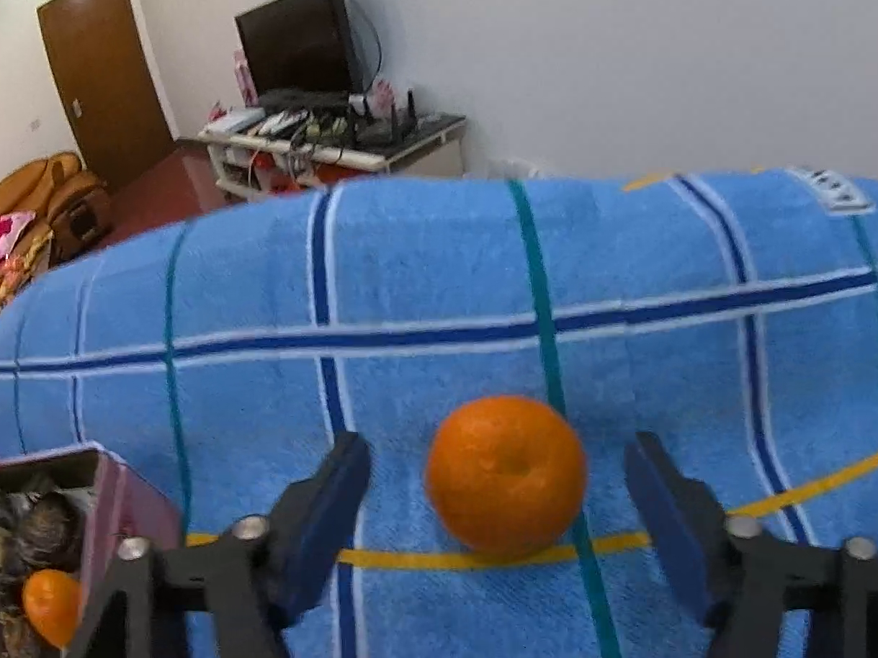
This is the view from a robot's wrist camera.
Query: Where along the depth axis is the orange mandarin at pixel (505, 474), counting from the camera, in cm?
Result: Roughly 11.8 cm
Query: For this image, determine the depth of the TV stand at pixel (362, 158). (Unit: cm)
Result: Roughly 114.9 cm
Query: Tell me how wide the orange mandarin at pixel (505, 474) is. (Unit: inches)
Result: Roughly 1.9 in
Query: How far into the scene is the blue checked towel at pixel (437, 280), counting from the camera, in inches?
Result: Roughly 6.2 in
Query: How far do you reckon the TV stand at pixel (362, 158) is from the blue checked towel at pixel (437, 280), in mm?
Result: Roughly 1150 mm
